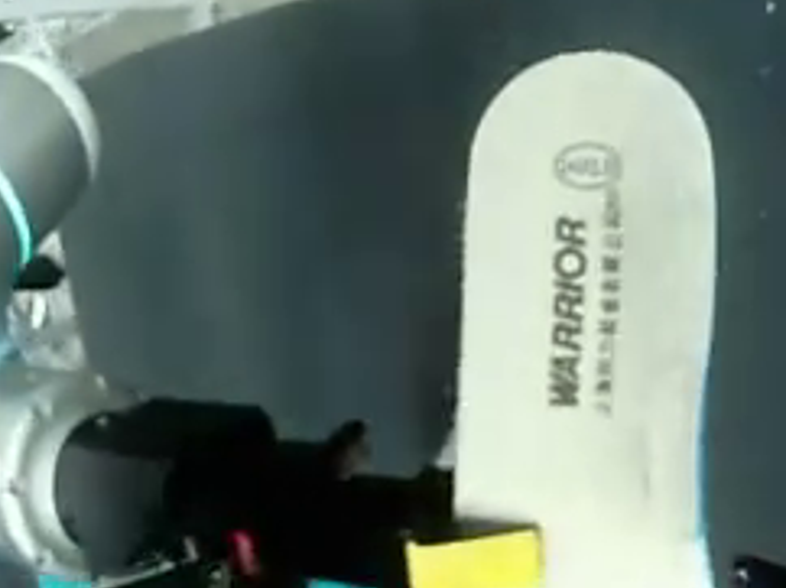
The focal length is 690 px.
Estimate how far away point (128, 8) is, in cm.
120.5
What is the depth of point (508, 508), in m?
0.199
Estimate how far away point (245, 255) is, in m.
0.473
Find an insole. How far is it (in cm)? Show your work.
Position in the image: (592, 381)
Edges: (455, 428), (699, 426)
Span in pixels = sqrt((699 - 455)^2 + (428 - 426)^2) = 244 px
Physical span: about 6.9 cm
Depth = focal length * physical span / span in pixels = 690 * 6.9 / 244 = 19.5 cm
